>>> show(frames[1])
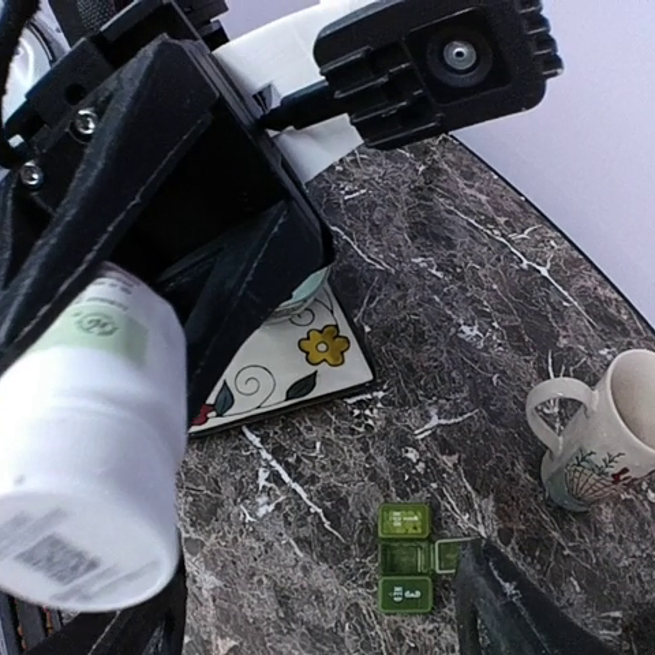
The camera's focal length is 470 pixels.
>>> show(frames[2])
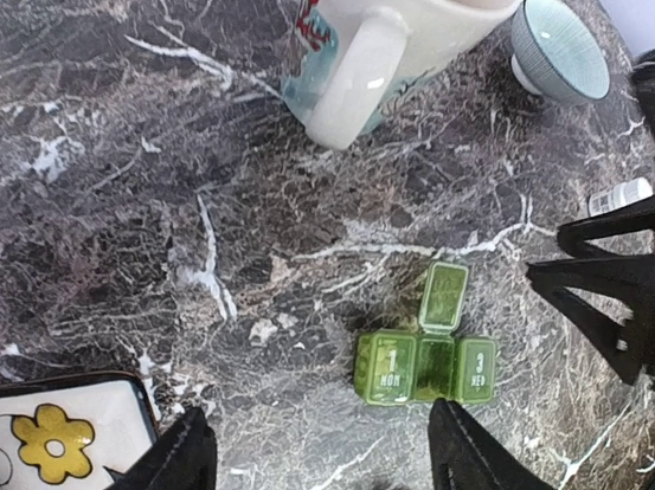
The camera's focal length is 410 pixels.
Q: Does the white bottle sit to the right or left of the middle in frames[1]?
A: left
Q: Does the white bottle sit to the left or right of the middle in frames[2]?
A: right
